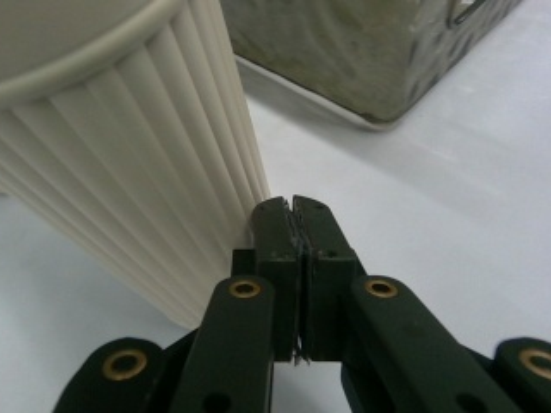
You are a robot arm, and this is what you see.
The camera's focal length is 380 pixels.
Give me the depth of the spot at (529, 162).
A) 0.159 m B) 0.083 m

A

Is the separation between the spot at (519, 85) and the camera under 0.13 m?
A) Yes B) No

B

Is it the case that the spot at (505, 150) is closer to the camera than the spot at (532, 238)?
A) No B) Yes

A

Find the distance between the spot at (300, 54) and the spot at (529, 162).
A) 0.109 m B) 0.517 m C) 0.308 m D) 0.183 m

A

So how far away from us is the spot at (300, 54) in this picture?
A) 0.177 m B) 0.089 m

A

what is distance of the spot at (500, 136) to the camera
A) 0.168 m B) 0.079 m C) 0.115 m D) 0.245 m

A

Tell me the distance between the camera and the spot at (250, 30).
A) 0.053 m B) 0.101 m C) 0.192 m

C

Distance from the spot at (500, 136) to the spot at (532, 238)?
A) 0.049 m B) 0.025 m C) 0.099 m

A

